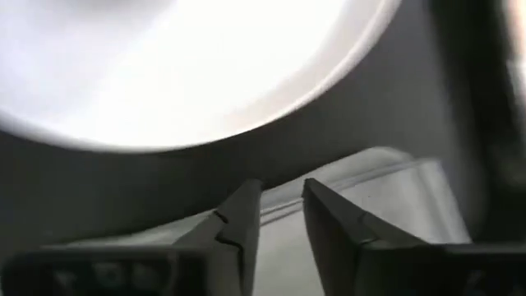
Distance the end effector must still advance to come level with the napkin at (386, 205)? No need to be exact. 3 centimetres more.
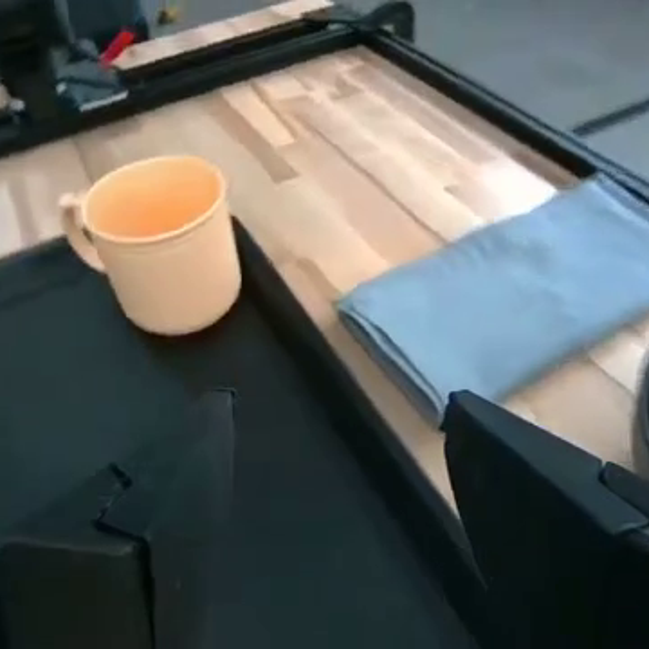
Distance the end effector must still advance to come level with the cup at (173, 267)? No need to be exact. 24 centimetres more.
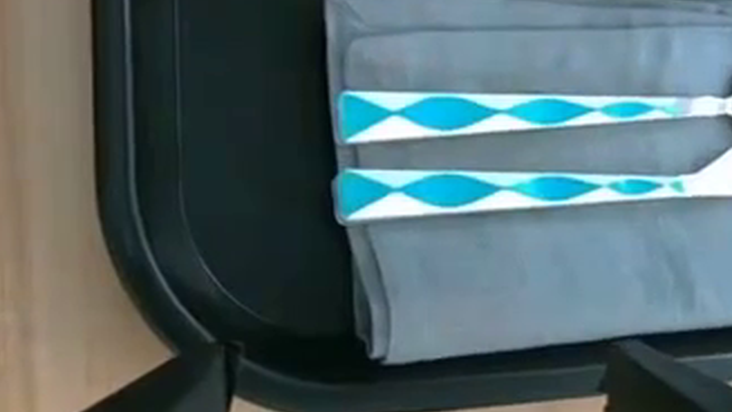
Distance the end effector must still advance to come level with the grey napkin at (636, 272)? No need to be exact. 12 centimetres more.
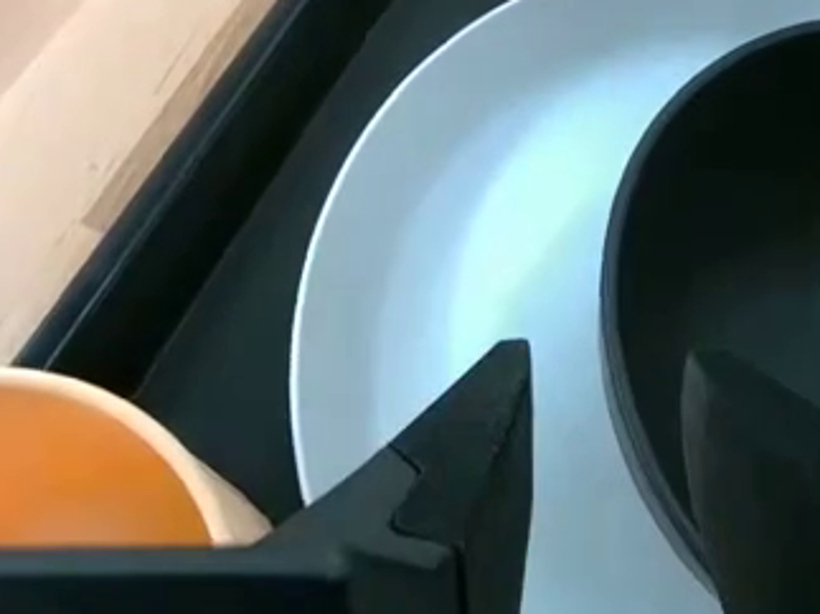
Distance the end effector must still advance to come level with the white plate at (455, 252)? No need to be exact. 12 centimetres more.
